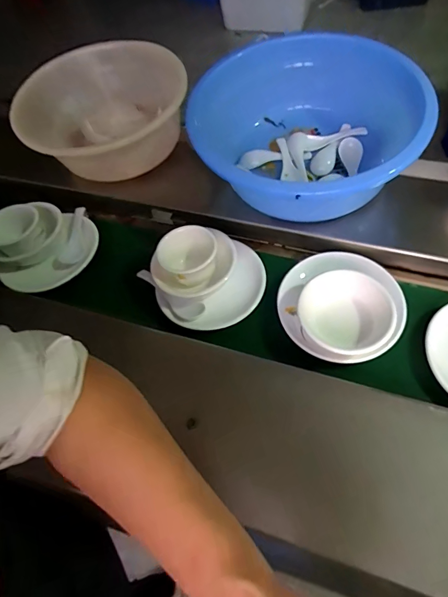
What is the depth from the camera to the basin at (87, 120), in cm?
65.3
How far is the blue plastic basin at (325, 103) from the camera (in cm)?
57.7
